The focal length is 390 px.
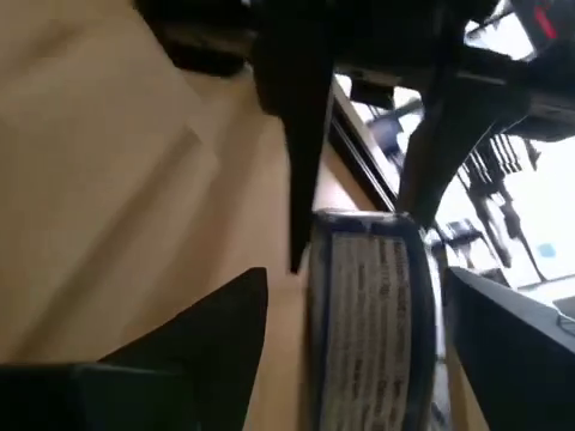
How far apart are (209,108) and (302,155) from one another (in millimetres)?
262

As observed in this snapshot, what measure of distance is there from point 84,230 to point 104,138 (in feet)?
0.226

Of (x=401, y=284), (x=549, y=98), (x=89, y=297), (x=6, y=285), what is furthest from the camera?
(x=89, y=297)

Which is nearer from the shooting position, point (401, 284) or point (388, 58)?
point (401, 284)

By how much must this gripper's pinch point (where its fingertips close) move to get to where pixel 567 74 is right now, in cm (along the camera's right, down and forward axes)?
(7.5, -6.7, 1.6)

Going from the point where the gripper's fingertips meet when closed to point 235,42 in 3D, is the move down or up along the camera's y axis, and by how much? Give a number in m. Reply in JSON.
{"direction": "up", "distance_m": 0.084}

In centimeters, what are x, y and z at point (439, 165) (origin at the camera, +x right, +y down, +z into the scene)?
(5.7, -1.9, 14.1)

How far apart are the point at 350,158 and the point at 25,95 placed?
44.6 centimetres

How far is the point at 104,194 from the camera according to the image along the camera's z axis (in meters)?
0.256

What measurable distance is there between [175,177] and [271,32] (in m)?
0.196

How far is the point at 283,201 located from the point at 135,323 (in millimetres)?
217

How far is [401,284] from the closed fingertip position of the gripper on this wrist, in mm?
12

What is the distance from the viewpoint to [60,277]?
0.218m

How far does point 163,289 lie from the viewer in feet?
0.875

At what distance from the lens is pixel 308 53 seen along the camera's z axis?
0.133 metres

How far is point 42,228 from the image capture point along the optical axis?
0.721 ft

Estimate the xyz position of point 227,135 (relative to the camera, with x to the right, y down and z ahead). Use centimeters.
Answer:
(-5.7, -7.7, 38.2)

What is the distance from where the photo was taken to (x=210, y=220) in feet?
1.063

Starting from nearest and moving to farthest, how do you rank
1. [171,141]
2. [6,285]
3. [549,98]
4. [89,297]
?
[549,98] < [6,285] < [89,297] < [171,141]

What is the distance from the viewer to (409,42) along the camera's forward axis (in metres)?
0.139

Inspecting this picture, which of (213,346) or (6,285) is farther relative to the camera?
(6,285)

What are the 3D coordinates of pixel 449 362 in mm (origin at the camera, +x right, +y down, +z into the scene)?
(115, 104, 266)

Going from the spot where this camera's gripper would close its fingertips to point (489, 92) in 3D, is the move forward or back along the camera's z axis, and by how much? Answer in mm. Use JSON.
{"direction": "forward", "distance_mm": 34}

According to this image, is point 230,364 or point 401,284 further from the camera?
point 401,284

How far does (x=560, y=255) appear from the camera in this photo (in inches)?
134.10

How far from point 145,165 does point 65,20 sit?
109 millimetres

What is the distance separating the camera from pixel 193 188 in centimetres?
32.1
